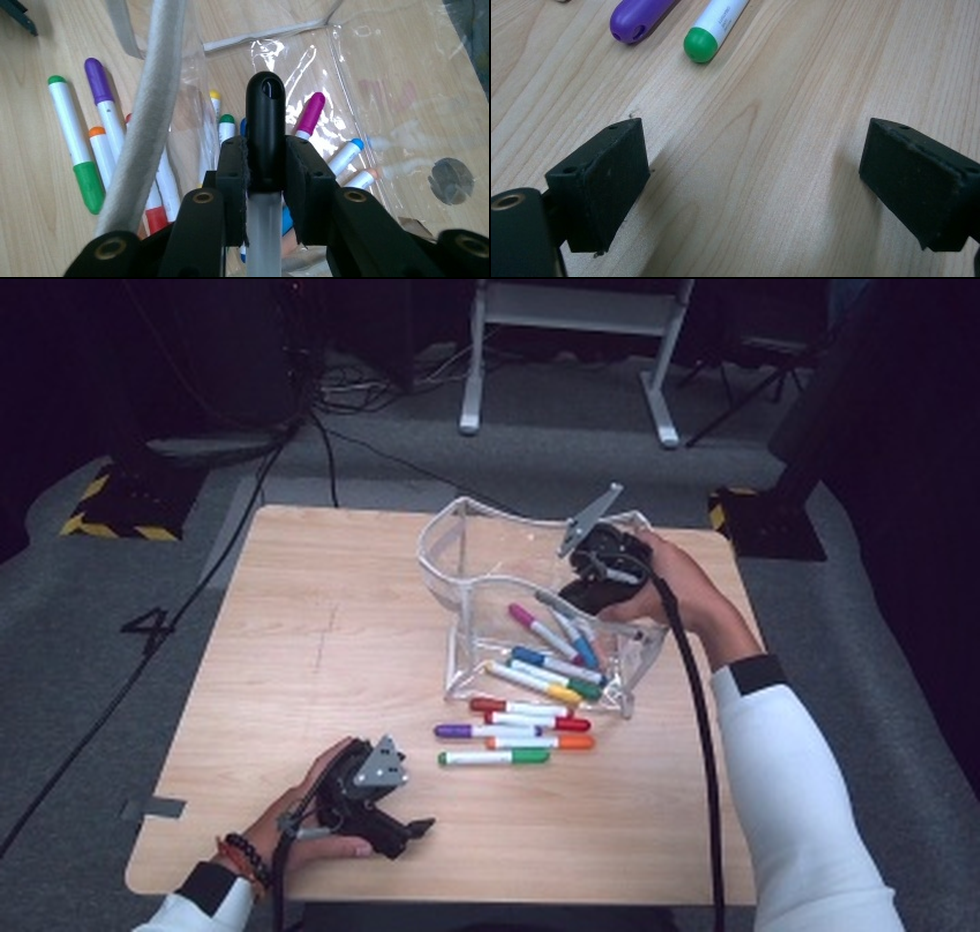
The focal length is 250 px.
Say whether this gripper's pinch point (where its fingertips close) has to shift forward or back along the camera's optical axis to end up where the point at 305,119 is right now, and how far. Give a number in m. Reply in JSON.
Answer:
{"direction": "forward", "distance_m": 0.137}

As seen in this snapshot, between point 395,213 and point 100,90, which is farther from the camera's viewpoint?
point 395,213

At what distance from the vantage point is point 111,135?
22.8 centimetres

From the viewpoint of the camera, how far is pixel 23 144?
0.233 metres

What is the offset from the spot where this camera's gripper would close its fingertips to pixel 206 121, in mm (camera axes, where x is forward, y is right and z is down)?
(132, -45, -23)

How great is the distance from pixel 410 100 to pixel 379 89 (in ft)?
0.125

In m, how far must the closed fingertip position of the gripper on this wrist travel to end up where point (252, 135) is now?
0.020

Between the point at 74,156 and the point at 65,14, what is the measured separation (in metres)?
0.150

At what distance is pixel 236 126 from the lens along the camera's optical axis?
253 mm

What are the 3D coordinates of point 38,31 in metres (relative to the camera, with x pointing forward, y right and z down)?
(0.249, -0.206, -0.107)

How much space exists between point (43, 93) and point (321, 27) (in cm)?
29.6

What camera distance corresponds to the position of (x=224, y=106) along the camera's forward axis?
25.7 centimetres

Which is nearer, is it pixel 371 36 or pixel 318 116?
pixel 318 116

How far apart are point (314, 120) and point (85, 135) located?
0.222 metres

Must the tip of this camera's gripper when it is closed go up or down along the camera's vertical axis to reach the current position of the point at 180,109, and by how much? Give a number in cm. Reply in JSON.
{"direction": "up", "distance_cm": 3.5}

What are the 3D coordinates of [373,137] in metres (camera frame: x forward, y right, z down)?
(0.269, 0.140, -0.001)

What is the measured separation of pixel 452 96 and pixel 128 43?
1.110 feet

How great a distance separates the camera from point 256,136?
0.307ft

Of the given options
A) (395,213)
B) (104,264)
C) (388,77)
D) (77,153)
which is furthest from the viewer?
(388,77)

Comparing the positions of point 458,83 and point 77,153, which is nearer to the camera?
point 77,153

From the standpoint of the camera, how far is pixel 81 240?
8.89 inches

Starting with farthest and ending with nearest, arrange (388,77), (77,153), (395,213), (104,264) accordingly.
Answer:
(388,77) > (395,213) > (77,153) > (104,264)

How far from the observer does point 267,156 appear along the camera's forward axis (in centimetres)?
9.4

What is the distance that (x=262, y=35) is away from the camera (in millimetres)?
269

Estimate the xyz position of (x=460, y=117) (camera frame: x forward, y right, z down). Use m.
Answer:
(0.283, 0.246, -0.024)

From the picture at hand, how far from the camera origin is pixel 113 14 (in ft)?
0.457

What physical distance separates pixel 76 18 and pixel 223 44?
0.500 feet
